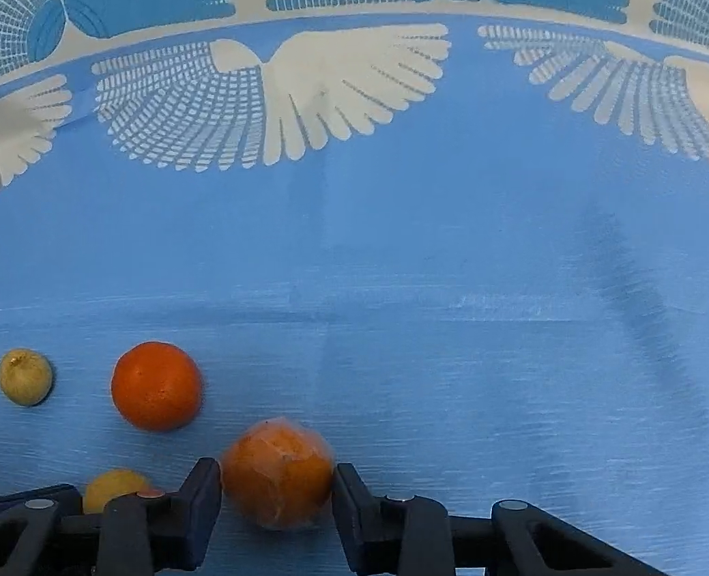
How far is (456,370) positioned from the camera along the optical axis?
19.3 centimetres

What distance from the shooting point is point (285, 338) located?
8.33 inches

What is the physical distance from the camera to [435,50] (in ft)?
1.075

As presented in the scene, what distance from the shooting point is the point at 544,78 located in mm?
305

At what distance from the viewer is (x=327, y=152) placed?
0.280 meters

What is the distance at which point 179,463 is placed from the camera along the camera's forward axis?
18.2 centimetres

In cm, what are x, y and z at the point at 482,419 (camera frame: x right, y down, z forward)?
(4.8, 4.7, 18.0)

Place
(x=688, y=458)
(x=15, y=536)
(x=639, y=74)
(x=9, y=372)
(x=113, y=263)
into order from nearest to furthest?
(x=15, y=536) → (x=688, y=458) → (x=9, y=372) → (x=113, y=263) → (x=639, y=74)

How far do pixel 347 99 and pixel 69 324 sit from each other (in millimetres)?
211

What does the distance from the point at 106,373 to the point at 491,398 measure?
0.548ft

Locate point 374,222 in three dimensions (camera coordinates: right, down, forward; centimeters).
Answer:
(1.0, -3.1, 24.4)

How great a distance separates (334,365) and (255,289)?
0.055m

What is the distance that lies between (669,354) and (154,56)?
394 millimetres

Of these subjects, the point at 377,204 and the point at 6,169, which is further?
the point at 6,169

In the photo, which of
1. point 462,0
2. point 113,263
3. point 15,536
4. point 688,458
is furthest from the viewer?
point 462,0

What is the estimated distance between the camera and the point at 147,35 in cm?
34.7

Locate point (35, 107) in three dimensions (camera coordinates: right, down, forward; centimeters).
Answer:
(-26.5, -16.7, 35.9)

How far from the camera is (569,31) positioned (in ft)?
1.097

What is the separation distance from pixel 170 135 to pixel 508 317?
0.811 ft

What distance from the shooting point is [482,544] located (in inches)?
3.25

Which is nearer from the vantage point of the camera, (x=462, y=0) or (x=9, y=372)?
(x=9, y=372)

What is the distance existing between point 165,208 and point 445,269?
0.159 metres

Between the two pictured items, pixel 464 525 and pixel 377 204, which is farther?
pixel 377 204
